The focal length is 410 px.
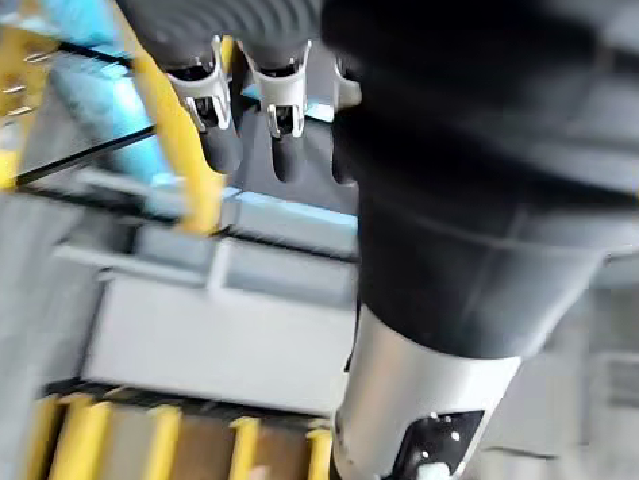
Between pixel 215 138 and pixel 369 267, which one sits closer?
pixel 369 267

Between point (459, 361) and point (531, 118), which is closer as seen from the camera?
point (531, 118)

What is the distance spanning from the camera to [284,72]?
12.7 cm

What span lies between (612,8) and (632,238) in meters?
0.03

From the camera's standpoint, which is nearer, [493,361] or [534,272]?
[534,272]

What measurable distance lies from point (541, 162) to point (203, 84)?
11.6cm

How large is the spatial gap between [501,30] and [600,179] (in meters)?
0.02

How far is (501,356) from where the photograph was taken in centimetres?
7.2

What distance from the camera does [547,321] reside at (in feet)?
0.21

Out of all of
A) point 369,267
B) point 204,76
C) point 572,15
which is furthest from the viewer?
point 204,76

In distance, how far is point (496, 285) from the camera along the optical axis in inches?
2.31

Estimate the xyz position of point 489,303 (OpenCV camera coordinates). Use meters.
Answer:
(0.026, 0.010, 0.060)

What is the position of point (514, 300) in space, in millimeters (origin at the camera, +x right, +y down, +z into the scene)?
(29, 9, 59)

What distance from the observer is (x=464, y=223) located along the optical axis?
0.183 ft

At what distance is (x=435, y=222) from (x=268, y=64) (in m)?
0.08

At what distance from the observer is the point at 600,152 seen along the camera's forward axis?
0.158 feet

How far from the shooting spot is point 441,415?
0.10m

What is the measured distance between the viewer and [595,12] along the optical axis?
0.04 metres

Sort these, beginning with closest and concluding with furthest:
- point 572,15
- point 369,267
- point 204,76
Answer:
point 572,15 → point 369,267 → point 204,76

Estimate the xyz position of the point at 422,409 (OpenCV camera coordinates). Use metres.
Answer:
(0.027, 0.044, 0.101)

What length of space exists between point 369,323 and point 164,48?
0.08m

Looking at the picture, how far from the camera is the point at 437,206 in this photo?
0.06 meters
